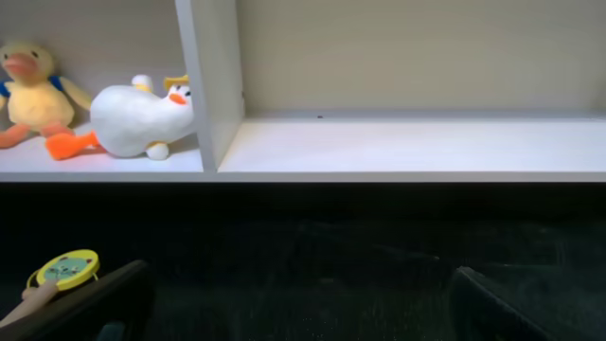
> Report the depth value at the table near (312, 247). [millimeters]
about 340 mm
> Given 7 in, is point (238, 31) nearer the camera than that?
no
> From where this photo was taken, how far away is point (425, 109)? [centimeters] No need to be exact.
about 48 cm
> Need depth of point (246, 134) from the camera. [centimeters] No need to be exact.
about 40 cm
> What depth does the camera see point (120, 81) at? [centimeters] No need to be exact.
about 43 cm
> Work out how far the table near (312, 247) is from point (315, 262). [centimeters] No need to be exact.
about 2 cm
